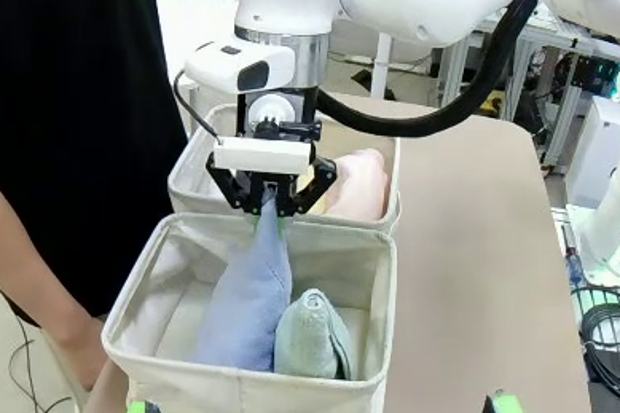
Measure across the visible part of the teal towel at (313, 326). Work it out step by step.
Real size ≈ 8.3 cm
Edge pixels: (313, 289), (313, 377)
Apparent size = 377 − 289 = 88 px
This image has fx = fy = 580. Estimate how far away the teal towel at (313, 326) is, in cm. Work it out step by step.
Distance = focal length × real size ÷ apparent size = 580 × 8.3 ÷ 88 = 54.7 cm
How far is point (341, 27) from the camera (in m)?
3.837
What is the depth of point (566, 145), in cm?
241.6
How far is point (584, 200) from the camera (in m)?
2.242
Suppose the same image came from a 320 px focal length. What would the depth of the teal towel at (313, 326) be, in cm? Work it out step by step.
Distance = focal length × real size ÷ apparent size = 320 × 8.3 ÷ 88 = 30.2 cm
